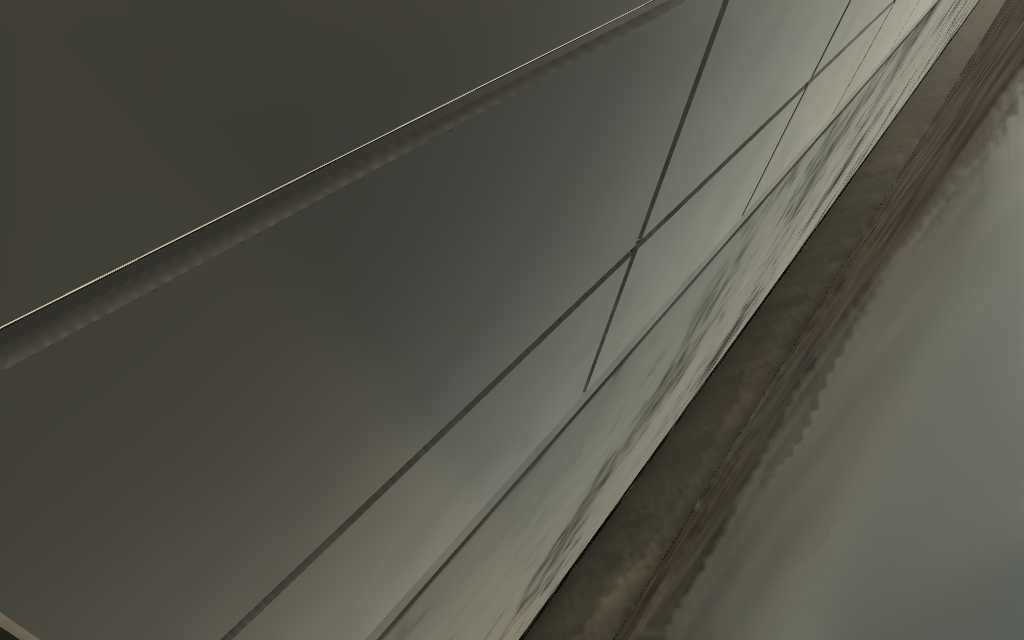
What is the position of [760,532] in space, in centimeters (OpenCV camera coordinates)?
(15.4, 13.2, 39.2)

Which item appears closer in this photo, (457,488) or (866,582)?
(866,582)

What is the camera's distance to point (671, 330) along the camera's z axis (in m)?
0.48

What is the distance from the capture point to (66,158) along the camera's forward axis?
57 mm

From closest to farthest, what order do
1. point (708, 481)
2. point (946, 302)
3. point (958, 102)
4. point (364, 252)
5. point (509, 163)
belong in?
point (364, 252) → point (509, 163) → point (946, 302) → point (708, 481) → point (958, 102)

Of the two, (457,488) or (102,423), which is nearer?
(102,423)

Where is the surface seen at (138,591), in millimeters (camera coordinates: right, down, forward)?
(-59, 43, 101)

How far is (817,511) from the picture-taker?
288mm

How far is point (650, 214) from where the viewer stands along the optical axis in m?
0.23

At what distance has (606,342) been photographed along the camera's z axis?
291 mm

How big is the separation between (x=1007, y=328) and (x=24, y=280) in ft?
0.82

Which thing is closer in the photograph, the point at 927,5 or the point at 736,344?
the point at 927,5

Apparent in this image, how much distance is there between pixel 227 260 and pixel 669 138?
15.7cm

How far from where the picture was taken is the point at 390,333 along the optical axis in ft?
0.40

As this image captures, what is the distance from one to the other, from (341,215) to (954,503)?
164 mm

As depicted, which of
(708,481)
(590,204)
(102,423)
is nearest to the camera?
(102,423)

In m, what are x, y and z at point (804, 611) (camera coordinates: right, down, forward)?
(0.100, 0.100, 0.217)

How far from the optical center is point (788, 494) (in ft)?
1.26

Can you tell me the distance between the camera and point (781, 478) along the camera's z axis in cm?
44.7

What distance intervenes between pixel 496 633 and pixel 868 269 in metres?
0.68

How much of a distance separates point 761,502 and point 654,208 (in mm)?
320

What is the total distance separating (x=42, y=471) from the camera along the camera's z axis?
2.88 inches

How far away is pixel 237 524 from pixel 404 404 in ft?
0.14
